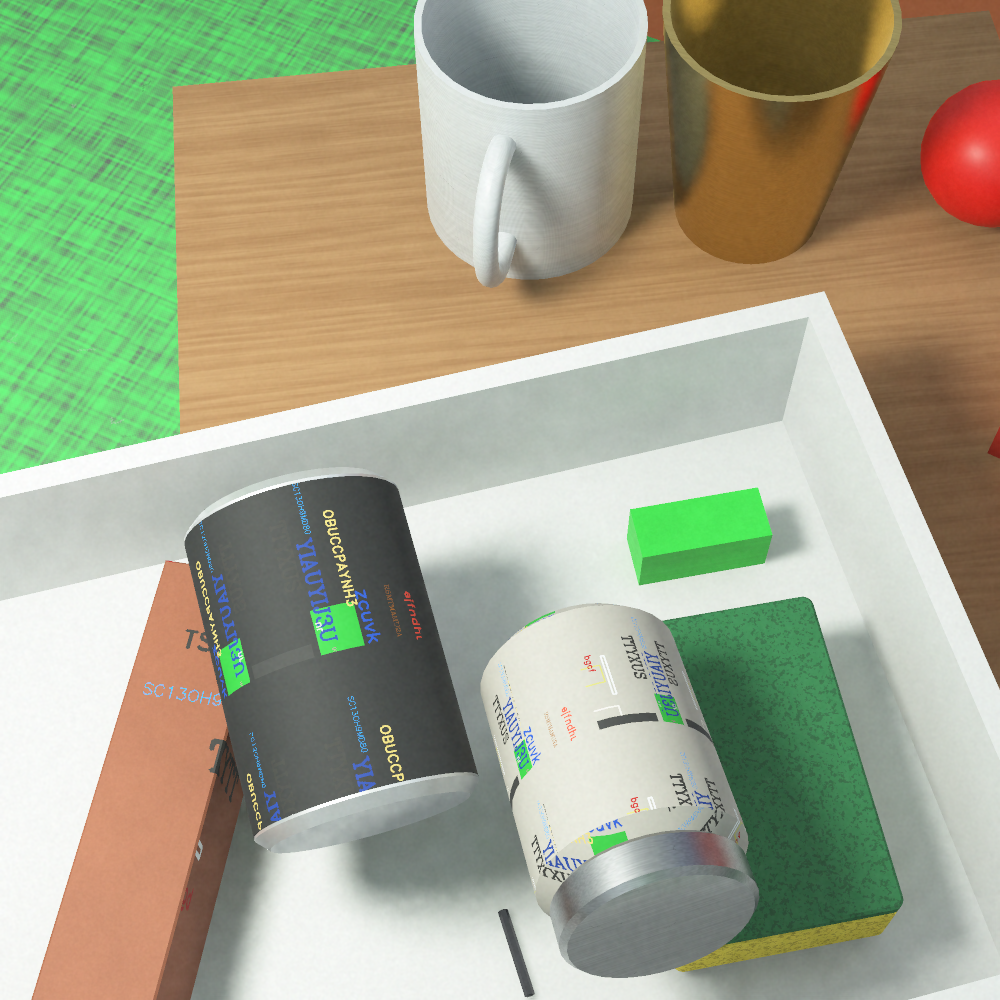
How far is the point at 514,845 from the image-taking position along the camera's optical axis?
58.8 cm

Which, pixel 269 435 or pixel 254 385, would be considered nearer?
pixel 269 435

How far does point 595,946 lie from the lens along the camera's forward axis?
1.588 feet

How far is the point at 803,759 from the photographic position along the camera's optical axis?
56.2 cm

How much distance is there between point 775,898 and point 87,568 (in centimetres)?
28.5

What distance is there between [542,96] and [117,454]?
274 millimetres

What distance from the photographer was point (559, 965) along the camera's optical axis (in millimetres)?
567

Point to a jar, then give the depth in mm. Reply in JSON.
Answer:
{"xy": [617, 792], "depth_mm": 479}

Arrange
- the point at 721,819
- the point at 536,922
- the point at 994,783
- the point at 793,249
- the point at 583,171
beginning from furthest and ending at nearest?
the point at 793,249, the point at 583,171, the point at 536,922, the point at 994,783, the point at 721,819

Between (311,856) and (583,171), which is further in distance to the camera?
(583,171)

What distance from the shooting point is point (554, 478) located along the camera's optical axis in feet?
2.17

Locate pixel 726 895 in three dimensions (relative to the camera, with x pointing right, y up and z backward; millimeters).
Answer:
(66, -115, -479)

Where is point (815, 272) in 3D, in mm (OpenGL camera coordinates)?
(136, 98, -714)

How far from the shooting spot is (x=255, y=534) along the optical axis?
1.711ft

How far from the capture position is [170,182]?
0.74 m

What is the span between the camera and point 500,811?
1.949 feet

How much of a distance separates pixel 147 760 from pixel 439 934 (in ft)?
0.39

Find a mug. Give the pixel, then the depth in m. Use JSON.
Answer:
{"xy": [529, 145], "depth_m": 0.639}

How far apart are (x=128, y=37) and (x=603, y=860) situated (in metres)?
0.50
